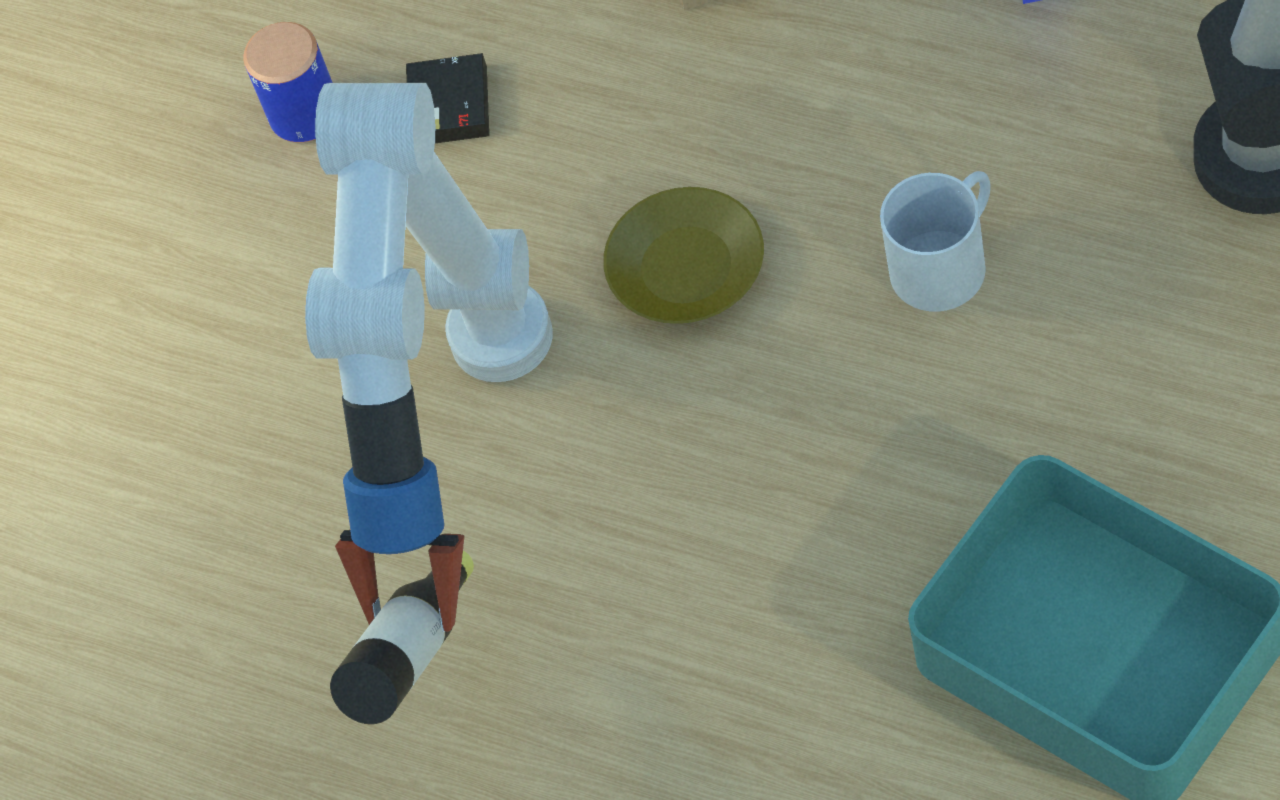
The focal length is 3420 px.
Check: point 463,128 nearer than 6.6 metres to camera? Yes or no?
yes
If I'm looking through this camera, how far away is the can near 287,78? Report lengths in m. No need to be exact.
3.3 metres
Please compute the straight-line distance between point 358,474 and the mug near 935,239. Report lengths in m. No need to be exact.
0.7 metres
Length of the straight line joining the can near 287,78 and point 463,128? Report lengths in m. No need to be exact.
0.2 metres
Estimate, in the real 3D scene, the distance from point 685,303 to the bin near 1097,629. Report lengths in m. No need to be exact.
0.5 metres
